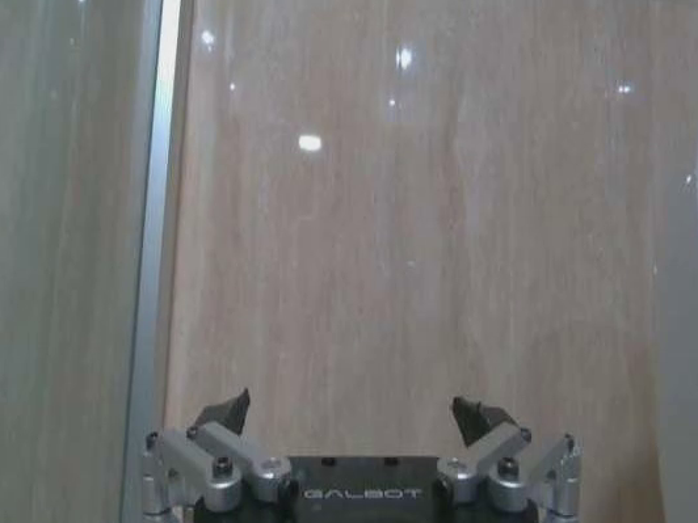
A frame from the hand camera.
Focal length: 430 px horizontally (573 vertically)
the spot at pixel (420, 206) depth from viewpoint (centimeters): 55.2
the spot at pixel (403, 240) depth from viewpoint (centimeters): 54.0
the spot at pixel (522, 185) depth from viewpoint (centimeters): 57.5
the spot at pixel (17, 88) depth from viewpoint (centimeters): 49.2
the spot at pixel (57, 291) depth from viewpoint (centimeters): 44.7
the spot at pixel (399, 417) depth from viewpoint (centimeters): 49.7
